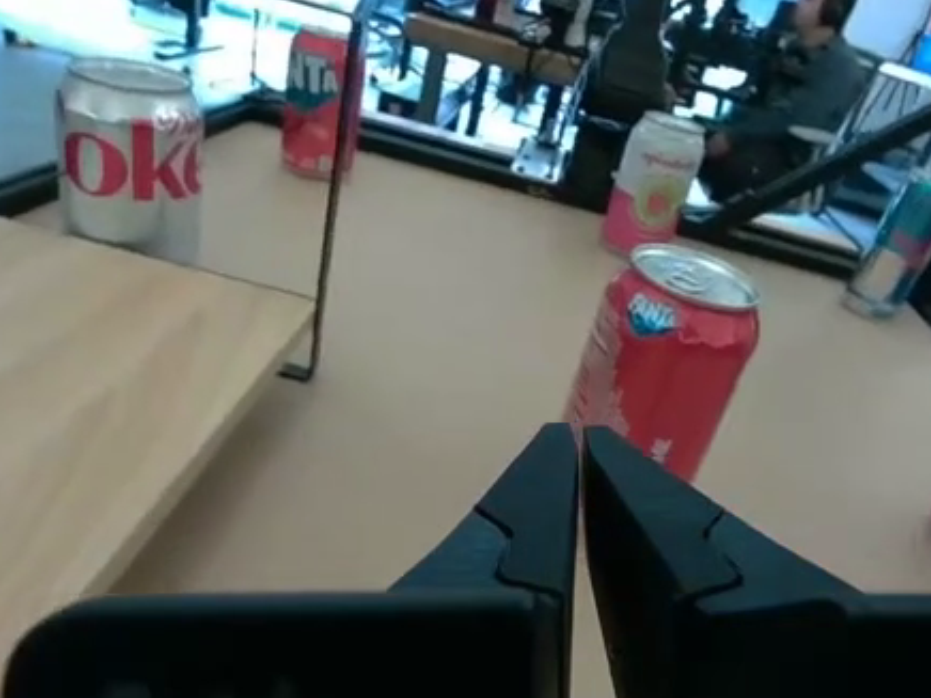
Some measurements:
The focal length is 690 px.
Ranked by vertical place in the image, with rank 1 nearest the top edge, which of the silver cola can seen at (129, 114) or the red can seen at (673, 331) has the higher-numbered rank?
the red can
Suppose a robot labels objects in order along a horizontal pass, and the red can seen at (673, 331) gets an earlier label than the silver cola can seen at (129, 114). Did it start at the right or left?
right
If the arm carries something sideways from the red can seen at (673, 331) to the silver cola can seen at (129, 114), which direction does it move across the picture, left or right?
left
